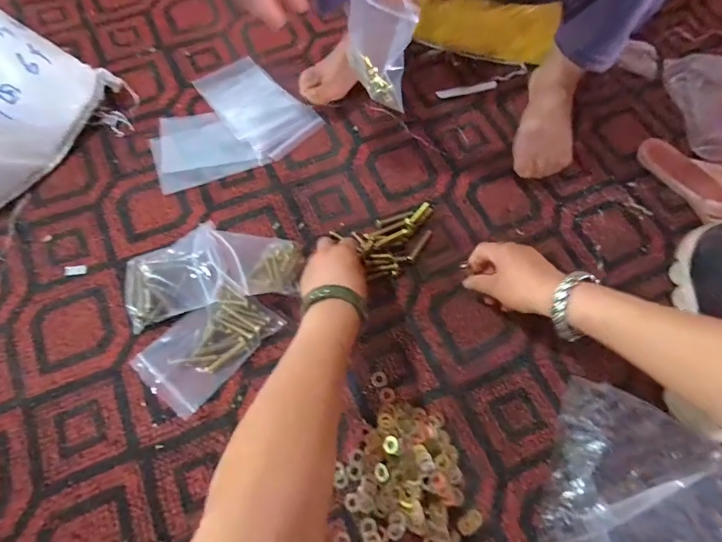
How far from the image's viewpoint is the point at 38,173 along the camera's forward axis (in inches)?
21.06

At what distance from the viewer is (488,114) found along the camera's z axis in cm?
62.0

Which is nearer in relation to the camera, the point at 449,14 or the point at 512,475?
the point at 512,475

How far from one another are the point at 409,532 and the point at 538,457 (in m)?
0.158

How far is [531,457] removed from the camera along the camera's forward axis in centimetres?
43.1

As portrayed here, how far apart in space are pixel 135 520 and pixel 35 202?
42.5 centimetres

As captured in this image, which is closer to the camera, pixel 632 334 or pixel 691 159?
pixel 632 334

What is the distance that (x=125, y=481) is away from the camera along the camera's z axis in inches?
16.24

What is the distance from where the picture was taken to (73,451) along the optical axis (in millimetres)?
423

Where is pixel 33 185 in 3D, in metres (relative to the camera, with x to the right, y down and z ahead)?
(-0.442, -0.117, 0.537)

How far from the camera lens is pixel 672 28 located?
2.228 ft

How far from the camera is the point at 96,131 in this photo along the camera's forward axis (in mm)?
579

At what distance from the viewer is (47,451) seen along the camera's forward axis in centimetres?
42.1

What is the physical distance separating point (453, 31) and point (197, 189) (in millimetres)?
462

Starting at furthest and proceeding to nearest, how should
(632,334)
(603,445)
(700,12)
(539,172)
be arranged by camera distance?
1. (700,12)
2. (539,172)
3. (603,445)
4. (632,334)

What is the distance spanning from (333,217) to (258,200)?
4.23 inches

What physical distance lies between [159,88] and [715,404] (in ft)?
2.474

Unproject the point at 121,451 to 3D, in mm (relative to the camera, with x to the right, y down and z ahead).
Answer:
(-256, 193, 425)

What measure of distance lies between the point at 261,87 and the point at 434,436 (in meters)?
0.550

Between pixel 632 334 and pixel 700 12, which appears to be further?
pixel 700 12

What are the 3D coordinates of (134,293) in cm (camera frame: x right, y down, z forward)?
(-26.2, 2.6, 46.1)

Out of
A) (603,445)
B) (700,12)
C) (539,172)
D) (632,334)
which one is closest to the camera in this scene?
(632,334)

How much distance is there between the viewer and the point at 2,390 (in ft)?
1.445
